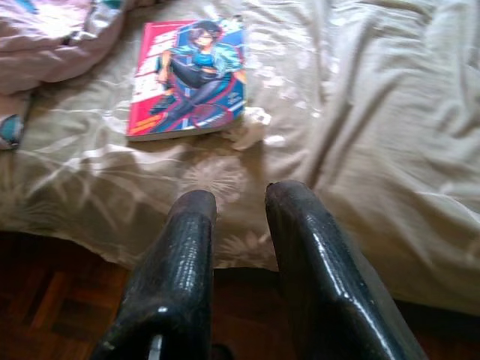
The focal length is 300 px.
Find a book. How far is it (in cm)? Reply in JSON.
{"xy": [189, 82], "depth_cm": 40.3}
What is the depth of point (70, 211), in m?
0.42
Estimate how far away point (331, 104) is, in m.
0.39
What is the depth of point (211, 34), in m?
0.44
